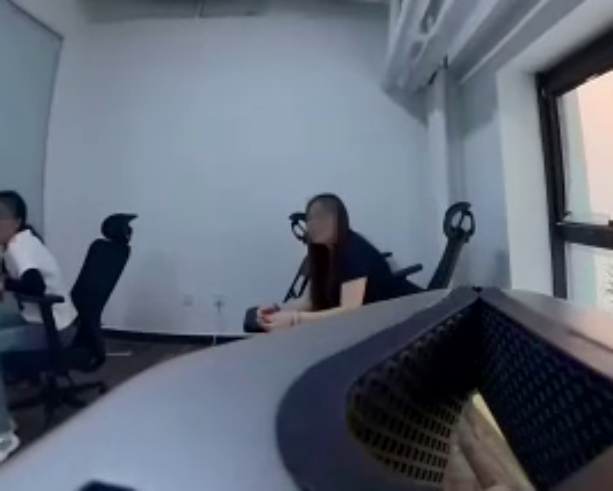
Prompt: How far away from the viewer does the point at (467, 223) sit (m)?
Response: approximately 1.59 m

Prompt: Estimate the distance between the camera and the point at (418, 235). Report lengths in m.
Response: approximately 2.79 m

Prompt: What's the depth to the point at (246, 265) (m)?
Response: approximately 2.97 m

